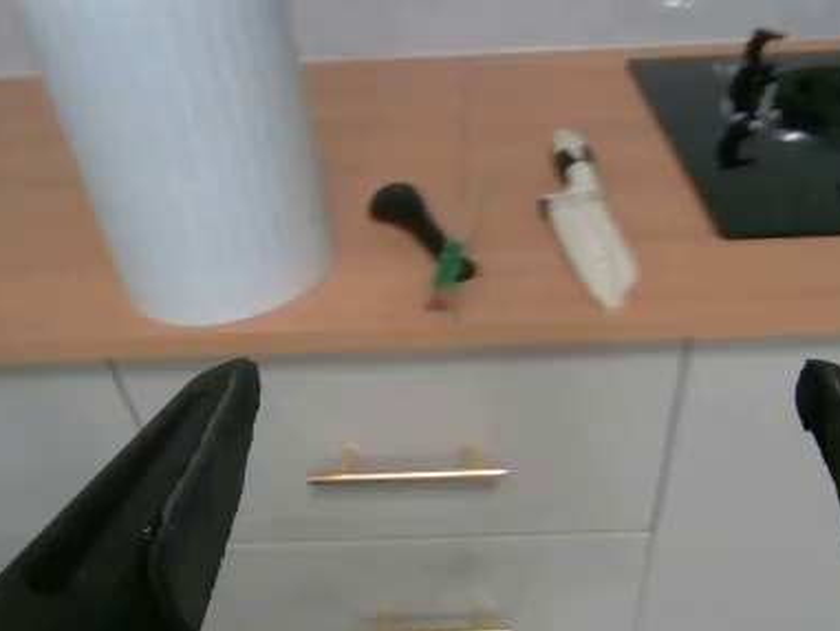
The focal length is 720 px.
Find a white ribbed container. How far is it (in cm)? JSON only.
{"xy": [170, 76], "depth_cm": 35.7}
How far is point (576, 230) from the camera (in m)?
0.499
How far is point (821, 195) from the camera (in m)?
0.542
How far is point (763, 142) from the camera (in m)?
0.608
